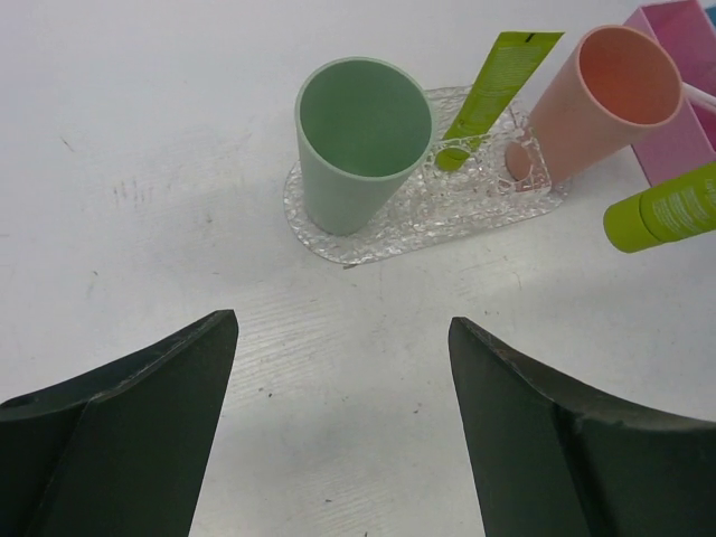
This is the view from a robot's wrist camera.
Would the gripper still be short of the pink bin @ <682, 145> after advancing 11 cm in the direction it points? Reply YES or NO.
YES.
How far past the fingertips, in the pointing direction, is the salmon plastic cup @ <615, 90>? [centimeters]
27.0 cm.
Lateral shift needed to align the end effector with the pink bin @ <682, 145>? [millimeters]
312 mm to the right.
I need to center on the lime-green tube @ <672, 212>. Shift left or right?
Right.
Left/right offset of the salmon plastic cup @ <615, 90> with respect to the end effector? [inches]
8.6 in to the right.
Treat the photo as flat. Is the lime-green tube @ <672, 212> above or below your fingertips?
Above.
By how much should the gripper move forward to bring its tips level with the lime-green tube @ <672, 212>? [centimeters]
7.2 cm.
